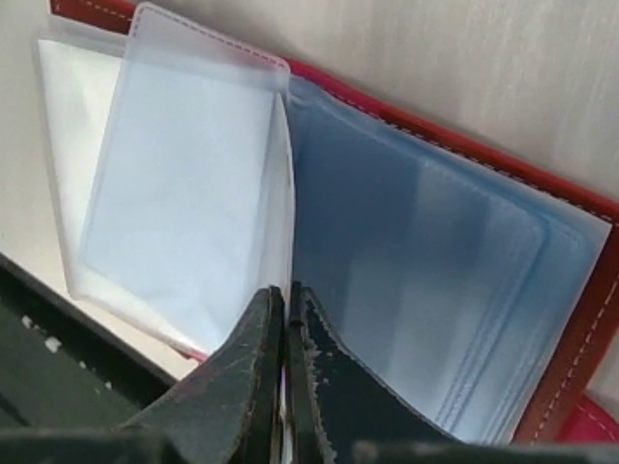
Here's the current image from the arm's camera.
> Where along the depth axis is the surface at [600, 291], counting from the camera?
I'd say 12.5 cm.
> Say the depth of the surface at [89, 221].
Roughly 19.8 cm from the viewpoint.
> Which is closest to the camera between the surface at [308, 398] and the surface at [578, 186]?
Pretty sure it's the surface at [308, 398].
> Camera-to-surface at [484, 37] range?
12.5 cm, roughly.
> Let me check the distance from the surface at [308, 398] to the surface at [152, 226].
approx 11.2 cm
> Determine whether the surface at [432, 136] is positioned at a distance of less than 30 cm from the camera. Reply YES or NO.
YES
